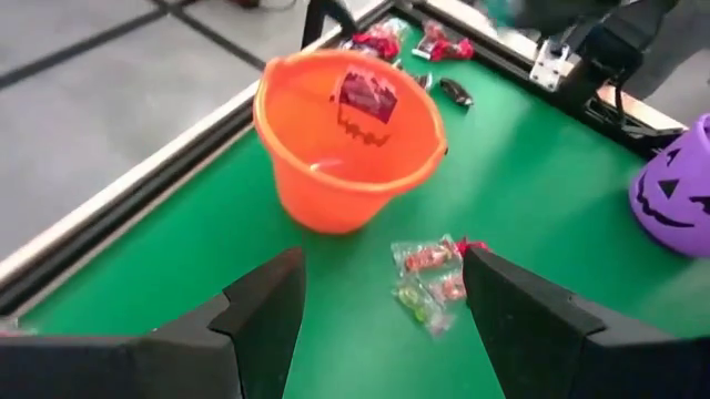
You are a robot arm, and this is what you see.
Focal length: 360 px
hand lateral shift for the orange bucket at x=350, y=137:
2.0 centimetres to the left
